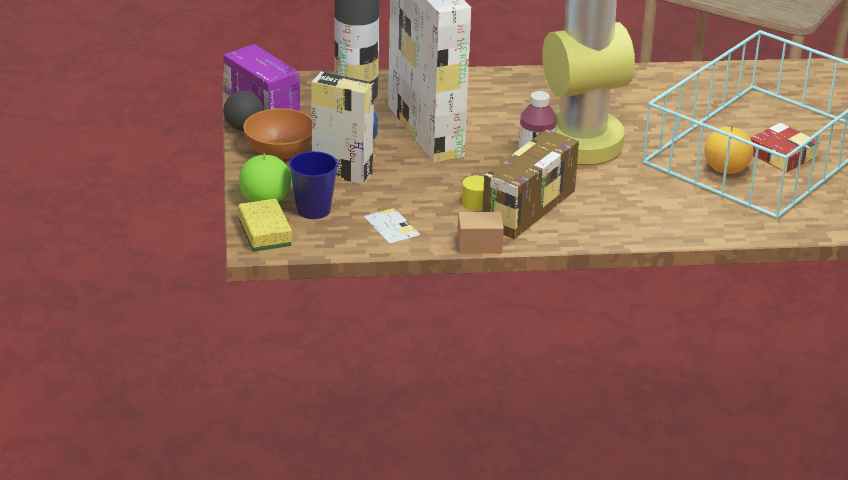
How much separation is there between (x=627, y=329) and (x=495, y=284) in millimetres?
332

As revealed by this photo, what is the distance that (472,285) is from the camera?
14.039 feet

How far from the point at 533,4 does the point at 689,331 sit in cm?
164.2

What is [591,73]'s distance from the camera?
298.5cm

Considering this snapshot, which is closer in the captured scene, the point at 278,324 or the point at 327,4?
the point at 278,324

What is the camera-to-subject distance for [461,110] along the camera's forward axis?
119.14 inches

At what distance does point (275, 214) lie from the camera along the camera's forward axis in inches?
112.64

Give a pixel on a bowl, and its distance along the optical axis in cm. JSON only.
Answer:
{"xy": [279, 132], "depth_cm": 310.4}

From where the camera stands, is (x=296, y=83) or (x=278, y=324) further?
(x=278, y=324)

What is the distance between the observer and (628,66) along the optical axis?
9.858ft

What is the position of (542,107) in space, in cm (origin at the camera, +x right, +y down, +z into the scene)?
(19.0, -21.3, 299.5)

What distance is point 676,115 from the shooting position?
298.5cm

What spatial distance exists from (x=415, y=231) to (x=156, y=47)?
2.496m

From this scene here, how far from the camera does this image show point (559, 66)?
9.853 ft

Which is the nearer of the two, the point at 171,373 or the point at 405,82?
the point at 405,82

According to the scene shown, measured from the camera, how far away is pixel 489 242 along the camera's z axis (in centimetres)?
282.9

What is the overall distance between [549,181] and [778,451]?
117.1cm

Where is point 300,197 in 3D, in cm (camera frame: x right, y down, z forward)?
(-19.1, -6.6, 288.7)
